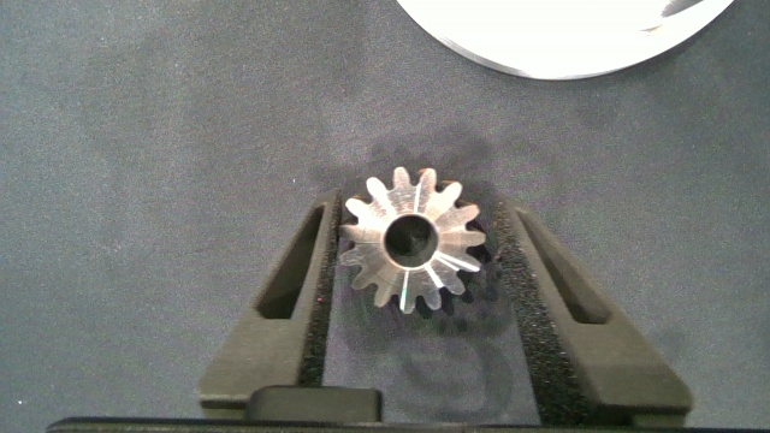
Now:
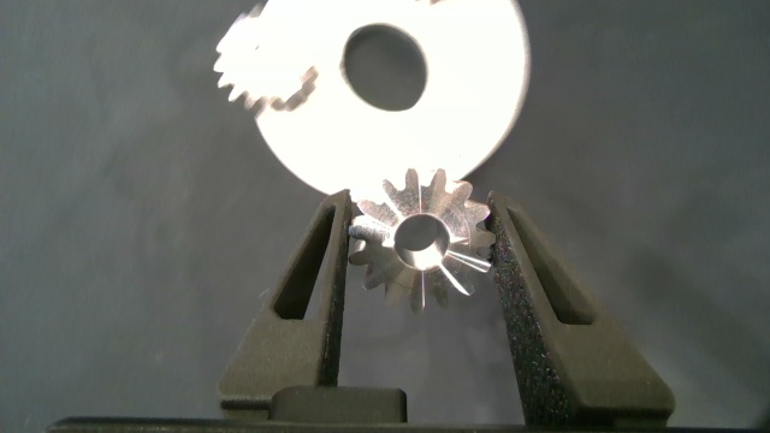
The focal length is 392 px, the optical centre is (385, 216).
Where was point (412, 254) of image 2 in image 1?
moved
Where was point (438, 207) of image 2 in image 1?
moved
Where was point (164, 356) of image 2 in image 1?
[128, 247]
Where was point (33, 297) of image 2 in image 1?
out of view
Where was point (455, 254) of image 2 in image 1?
moved
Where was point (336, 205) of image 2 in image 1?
on the gripper
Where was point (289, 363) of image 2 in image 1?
on the gripper
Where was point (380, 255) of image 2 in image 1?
moved
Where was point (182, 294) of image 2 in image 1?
[172, 155]
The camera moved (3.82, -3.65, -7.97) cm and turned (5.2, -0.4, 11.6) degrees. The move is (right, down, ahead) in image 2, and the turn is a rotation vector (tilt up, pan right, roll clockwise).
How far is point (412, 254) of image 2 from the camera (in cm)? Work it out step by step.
Same point in image 1: it moved, so can't triangulate
Estimated depth ≈ 11.3 cm
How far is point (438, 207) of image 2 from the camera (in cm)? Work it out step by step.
Same point in image 1: it moved, so can't triangulate
Estimated depth ≈ 10.8 cm
